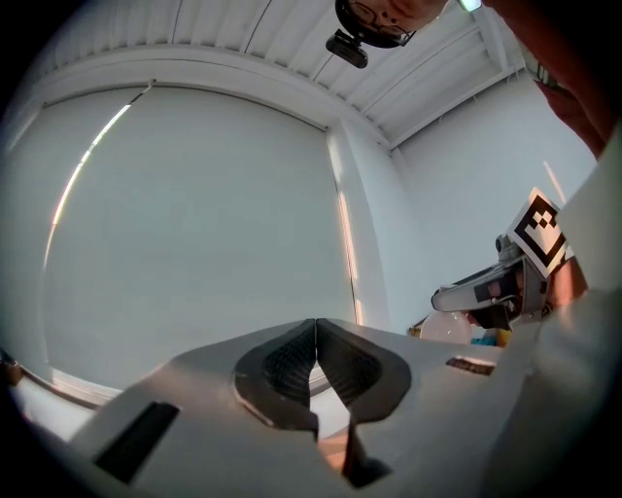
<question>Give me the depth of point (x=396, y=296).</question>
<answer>80.0 cm</answer>
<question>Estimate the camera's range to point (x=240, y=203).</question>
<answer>65.5 cm</answer>
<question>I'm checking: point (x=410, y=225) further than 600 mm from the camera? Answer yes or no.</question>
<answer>Yes</answer>
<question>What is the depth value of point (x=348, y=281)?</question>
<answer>91.6 cm</answer>
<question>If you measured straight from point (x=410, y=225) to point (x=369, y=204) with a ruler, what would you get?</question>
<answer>72.7 cm</answer>
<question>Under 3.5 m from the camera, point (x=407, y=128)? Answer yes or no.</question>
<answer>Yes</answer>
